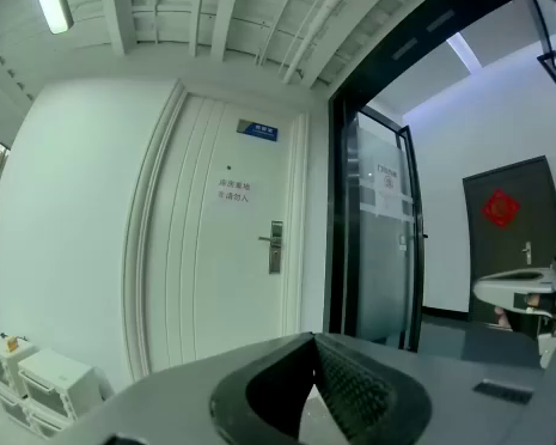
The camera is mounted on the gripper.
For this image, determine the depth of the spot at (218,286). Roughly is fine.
Approximately 101 centimeters.
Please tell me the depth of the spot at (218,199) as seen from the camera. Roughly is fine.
Approximately 112 centimeters.
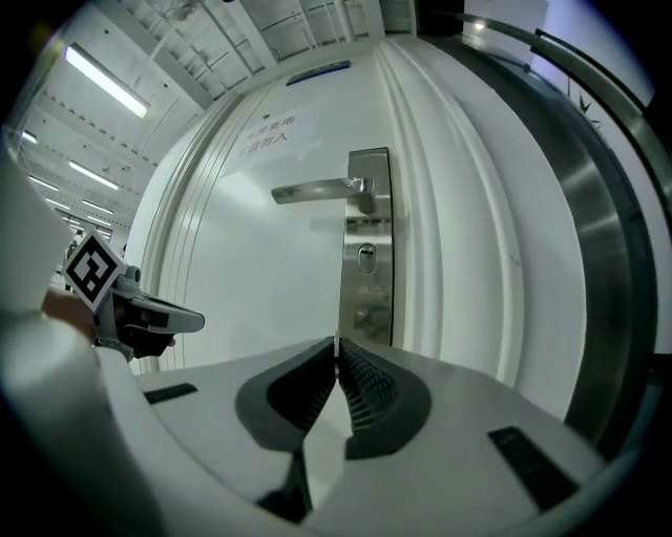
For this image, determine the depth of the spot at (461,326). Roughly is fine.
Approximately 14 centimeters.
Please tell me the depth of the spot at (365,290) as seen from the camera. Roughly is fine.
Approximately 20 centimeters.
